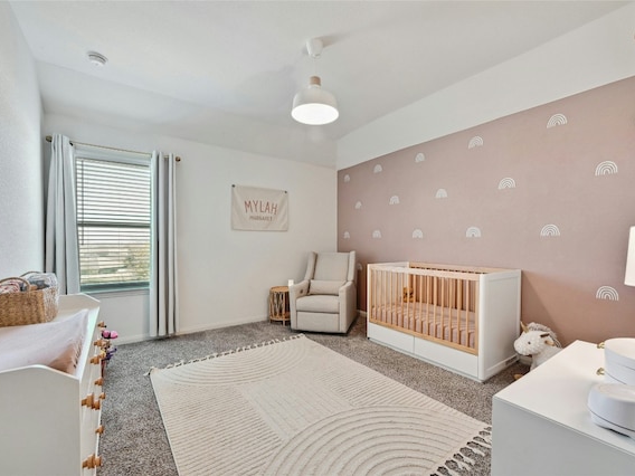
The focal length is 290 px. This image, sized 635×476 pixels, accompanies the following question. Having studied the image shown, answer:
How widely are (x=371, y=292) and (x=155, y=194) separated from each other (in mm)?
2534

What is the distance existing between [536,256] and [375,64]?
2122 mm

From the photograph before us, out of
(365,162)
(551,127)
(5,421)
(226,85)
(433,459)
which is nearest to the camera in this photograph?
(5,421)

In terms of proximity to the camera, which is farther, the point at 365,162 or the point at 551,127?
the point at 365,162

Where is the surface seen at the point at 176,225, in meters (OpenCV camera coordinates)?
(-1.56, -0.14, 3.32)

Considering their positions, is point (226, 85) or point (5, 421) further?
point (226, 85)

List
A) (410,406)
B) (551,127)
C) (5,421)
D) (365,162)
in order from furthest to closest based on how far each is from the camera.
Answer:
(365,162) > (551,127) > (410,406) > (5,421)

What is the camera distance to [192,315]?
3485mm

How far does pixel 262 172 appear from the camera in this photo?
13.0ft

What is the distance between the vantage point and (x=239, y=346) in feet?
9.78

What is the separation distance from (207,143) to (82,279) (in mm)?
1935

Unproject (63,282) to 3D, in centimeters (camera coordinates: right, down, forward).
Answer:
(-228, 40, 275)

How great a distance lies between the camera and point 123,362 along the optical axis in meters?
2.68

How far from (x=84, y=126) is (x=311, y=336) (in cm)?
313

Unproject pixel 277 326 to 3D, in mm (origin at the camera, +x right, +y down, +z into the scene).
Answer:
(-485, 1107, 3665)

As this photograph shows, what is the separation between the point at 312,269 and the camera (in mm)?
4075

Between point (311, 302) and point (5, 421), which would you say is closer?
point (5, 421)

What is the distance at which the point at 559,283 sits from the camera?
7.27ft

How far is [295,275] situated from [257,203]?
1.16m

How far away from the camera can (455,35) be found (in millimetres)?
2115

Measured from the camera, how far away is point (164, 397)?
207 cm

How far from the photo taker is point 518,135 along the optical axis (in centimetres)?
245

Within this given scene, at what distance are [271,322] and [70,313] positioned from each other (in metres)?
2.36
